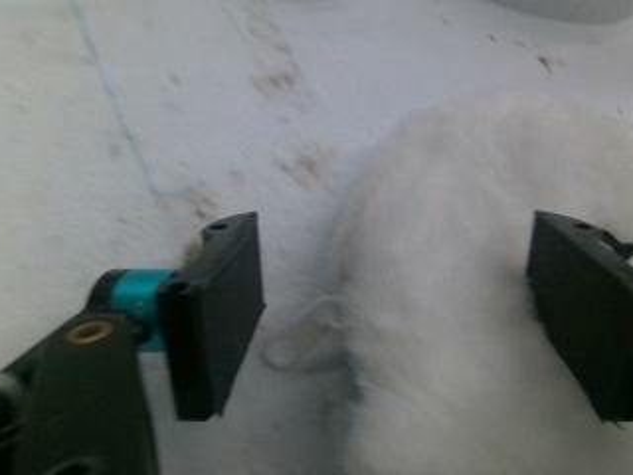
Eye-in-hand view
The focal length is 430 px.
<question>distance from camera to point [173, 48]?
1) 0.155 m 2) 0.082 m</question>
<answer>1)</answer>
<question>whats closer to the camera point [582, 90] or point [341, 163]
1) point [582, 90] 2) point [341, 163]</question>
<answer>2)</answer>
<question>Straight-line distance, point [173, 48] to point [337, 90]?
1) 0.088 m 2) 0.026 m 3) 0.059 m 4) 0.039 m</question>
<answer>3)</answer>
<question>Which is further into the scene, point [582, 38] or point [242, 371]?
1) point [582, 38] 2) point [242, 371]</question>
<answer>1)</answer>
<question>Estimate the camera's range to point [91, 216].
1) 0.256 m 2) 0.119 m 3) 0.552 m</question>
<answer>2)</answer>
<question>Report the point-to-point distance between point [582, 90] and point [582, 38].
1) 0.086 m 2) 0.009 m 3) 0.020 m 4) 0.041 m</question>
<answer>4)</answer>
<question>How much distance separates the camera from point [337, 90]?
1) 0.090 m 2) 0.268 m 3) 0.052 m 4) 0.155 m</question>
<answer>4)</answer>
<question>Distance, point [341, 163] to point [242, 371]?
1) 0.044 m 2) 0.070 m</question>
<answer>2)</answer>
